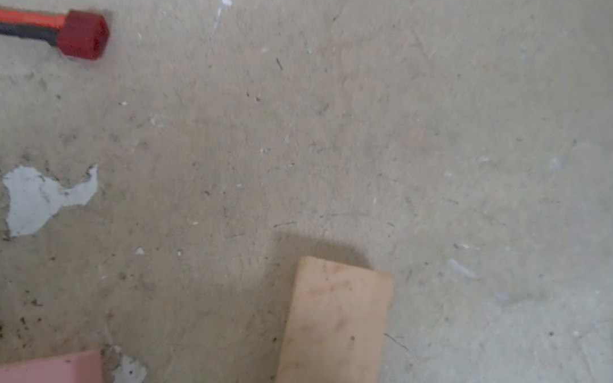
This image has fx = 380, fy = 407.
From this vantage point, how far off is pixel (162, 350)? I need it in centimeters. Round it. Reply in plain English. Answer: Pixel (162, 350) sits 11 cm from the camera.
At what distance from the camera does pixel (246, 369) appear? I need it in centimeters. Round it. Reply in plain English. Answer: From where the picture was taken, pixel (246, 369) is about 11 cm away.
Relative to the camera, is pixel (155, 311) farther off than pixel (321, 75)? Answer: no
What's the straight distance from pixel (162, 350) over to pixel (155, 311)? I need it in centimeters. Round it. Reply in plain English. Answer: From pixel (162, 350) to pixel (155, 311) it is 1 cm.
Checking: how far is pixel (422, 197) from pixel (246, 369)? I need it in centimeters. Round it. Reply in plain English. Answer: The distance of pixel (422, 197) from pixel (246, 369) is about 7 cm.
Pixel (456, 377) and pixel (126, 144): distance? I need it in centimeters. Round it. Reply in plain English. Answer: The distance from pixel (456, 377) to pixel (126, 144) is 12 cm.
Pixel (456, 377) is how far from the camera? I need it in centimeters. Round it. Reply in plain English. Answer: In camera coordinates, pixel (456, 377) has a depth of 11 cm.
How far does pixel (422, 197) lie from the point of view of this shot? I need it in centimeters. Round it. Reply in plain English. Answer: Pixel (422, 197) sits 12 cm from the camera.
